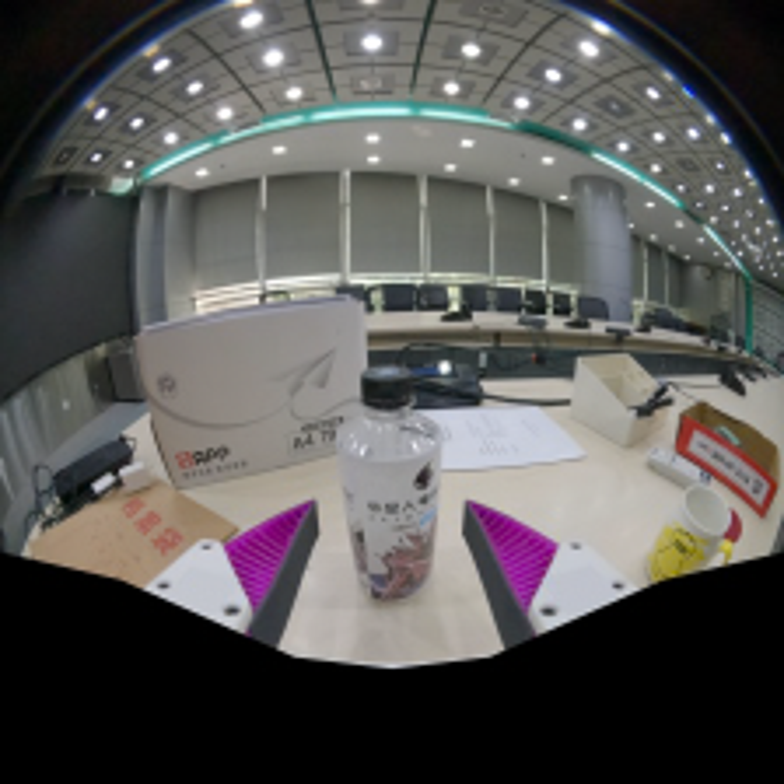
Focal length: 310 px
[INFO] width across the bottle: 5.7 cm
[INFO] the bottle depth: 16.5 cm
